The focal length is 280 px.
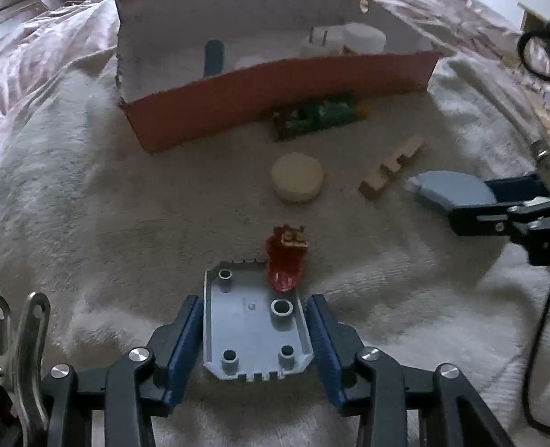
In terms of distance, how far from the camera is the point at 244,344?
3.86 inches

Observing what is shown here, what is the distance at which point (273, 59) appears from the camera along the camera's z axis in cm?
23.2

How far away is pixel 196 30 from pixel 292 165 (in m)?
0.219

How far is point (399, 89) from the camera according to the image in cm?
21.7

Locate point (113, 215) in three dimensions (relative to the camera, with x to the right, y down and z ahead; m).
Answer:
(-0.103, -0.006, 0.156)

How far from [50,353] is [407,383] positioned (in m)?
0.178

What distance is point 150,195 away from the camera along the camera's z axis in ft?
0.536

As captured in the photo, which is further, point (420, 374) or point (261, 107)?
point (261, 107)

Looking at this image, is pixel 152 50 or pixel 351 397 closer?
pixel 351 397

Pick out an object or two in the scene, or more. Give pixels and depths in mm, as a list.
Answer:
- flat grey plastic plate (254,329): 103 mm
- glossy red toy (286,260): 126 mm

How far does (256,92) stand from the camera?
0.556 feet

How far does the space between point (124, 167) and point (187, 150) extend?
4.8cm

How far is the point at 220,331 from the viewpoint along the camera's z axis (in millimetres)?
101

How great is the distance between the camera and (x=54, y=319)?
0.118 meters

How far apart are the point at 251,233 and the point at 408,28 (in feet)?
0.891

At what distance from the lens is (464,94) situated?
24.0cm

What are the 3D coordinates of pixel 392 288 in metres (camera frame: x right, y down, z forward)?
(0.064, 0.035, 0.138)

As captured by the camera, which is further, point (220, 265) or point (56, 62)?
point (56, 62)
